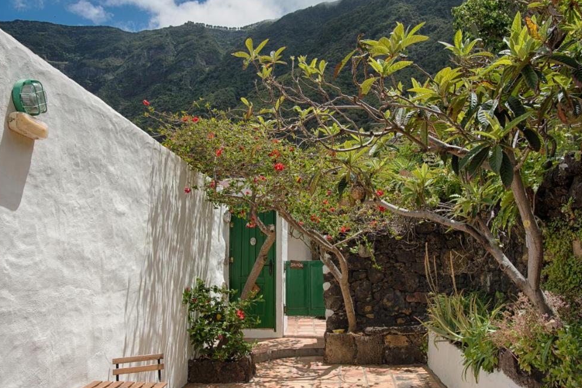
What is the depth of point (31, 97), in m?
2.688
